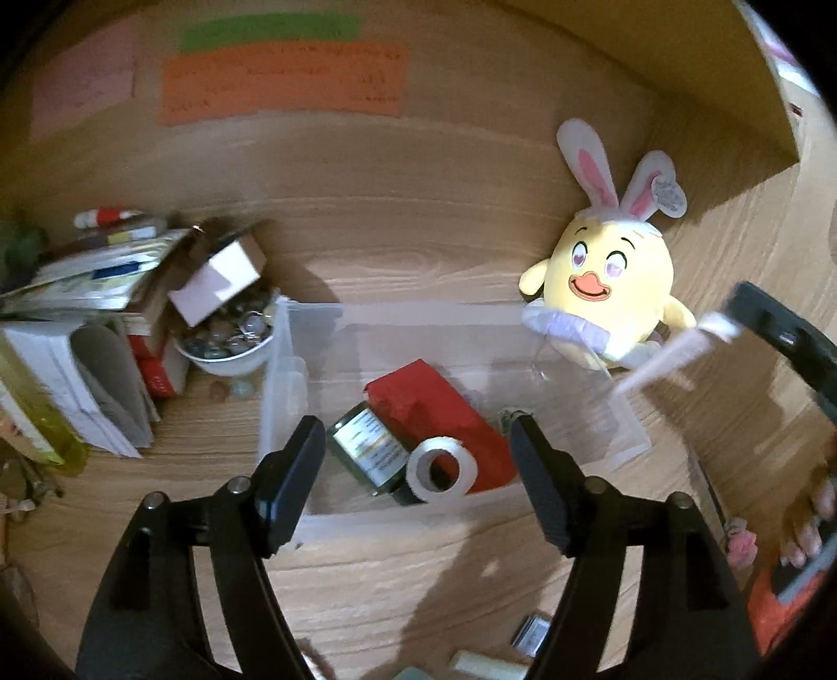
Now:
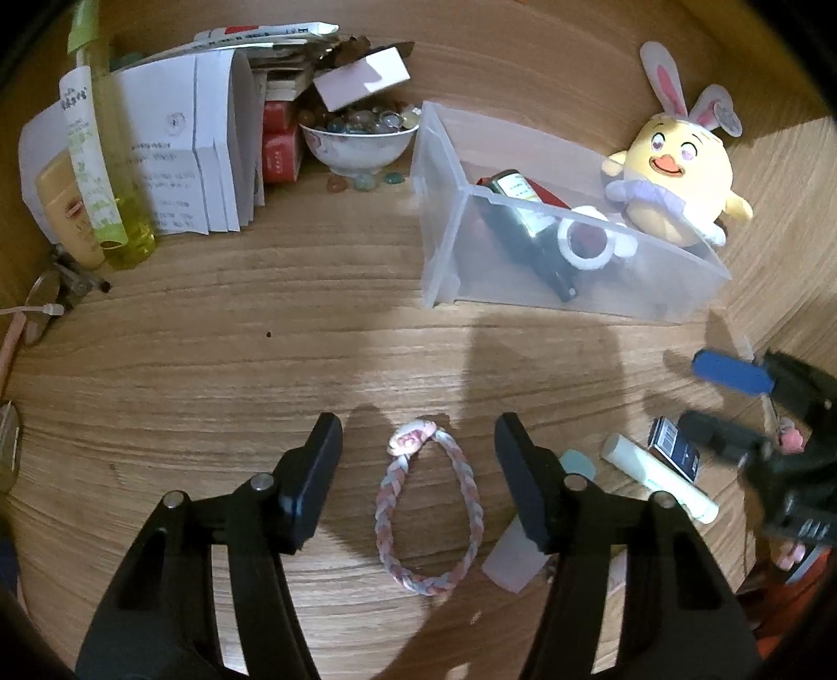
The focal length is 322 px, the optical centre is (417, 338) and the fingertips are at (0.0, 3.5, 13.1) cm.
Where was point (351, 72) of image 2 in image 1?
[201, 282]
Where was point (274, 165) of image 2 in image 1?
[158, 386]
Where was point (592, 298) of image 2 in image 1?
[462, 511]
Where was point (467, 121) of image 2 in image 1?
[327, 317]
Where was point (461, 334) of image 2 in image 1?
[318, 574]
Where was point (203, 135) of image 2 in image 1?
[80, 400]
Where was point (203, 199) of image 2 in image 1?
[105, 435]
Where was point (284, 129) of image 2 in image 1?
[154, 356]
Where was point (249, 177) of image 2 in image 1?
[136, 408]
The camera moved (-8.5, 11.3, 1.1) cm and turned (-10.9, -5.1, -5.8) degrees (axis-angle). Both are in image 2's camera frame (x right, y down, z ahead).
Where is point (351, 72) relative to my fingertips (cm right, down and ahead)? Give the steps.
Same point in image 1: (201, 282)
Lens distortion: too large to triangulate
Depth ≈ 18.3 cm
Right of the camera ≈ -5.1 cm
Down from the camera ≈ -20.7 cm
From the fingertips = (right, down, depth) - fingertips = (-5.1, -20.7, 18.3) - (0.0, 3.5, 13.1) = (-5.1, -24.2, 5.2) cm
Would closing now pinch that exact spot? no
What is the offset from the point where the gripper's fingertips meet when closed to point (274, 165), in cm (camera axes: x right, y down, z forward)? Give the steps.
Same point in image 1: (158, 386)
Lens distortion: too large to triangulate
Depth ≈ 20.6 cm
Right of the camera ≈ -11.2 cm
Down from the camera ≈ -13.4 cm
From the fingertips = (right, down, depth) - fingertips = (-11.2, -13.4, 20.6) - (0.0, 3.5, 13.1) = (-11.2, -16.9, 7.5) cm
Would closing now pinch that exact spot? no
